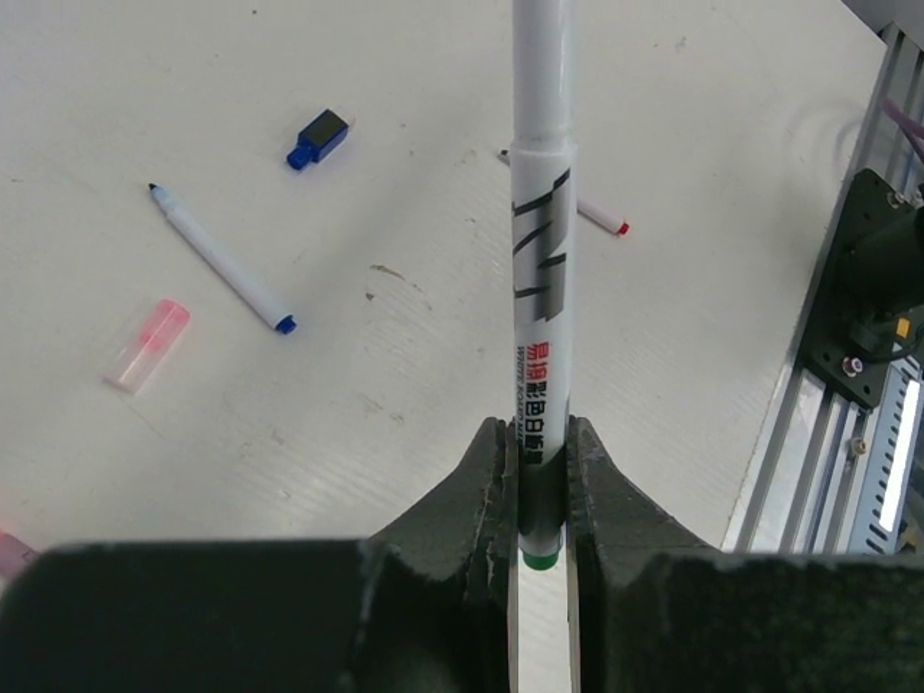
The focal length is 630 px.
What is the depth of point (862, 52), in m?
0.562
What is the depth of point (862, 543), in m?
0.400
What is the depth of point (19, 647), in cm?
3.2
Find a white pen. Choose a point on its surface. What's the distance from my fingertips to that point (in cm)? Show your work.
Where the fingertips would meet: at (545, 429), depth: about 14.9 cm
White pen: at (244, 282), depth: about 27.4 cm
Ahead = object depth - fingertip depth = 27.4 - 14.9 = 12.5 cm
Right of the fingertips: about -13.4 cm
Down from the fingertips: about -4.9 cm
Straight-line distance = sqrt(ahead^2 + right^2 + down^2) = sqrt(12.5^2 + (-13.4)^2 + (-4.9)^2) = 19.0 cm
